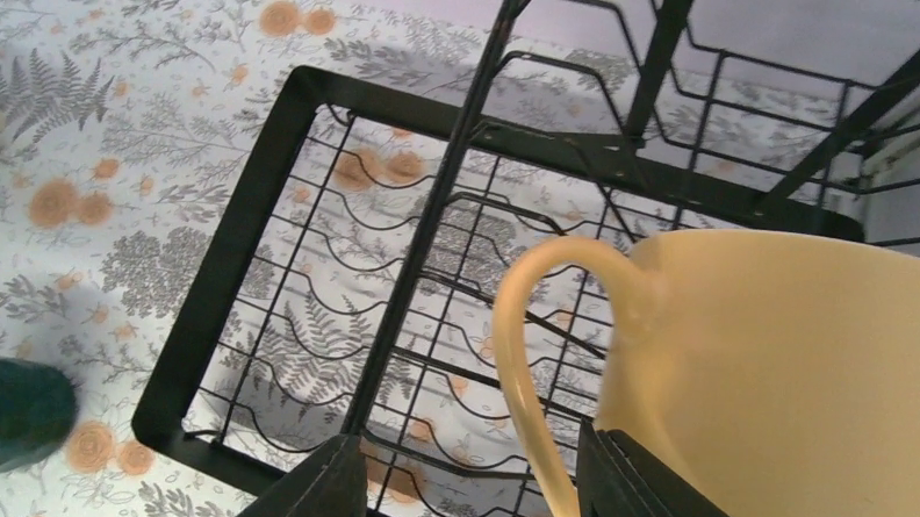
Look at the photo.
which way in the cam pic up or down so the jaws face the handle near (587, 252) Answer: up
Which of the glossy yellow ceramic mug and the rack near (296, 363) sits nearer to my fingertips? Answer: the glossy yellow ceramic mug
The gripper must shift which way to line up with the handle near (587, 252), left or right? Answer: right
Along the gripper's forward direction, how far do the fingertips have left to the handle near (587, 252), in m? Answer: 0.033 m
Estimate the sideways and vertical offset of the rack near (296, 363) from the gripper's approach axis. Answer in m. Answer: left 0.146 m; down 0.153 m
